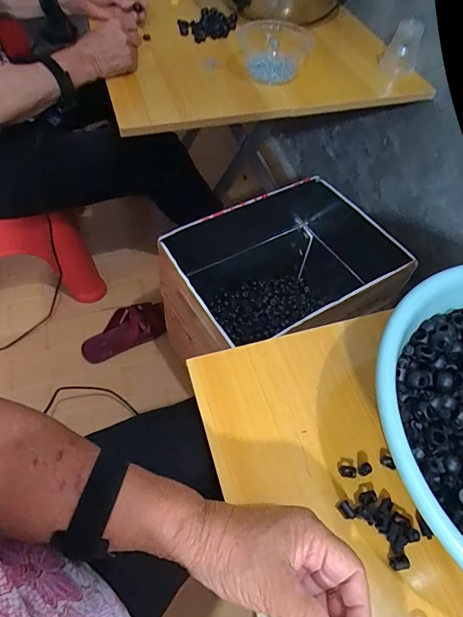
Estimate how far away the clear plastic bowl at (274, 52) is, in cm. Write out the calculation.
Edge pixels: (236, 39), (314, 39)
Physical span ≈ 14.8 cm
Span in the image = 314 - 236 = 78 px
Focal length ≈ 400 px
Depth = focal length × physical span / span in the image = 400 × 14.8 / 78 = 75.9 cm
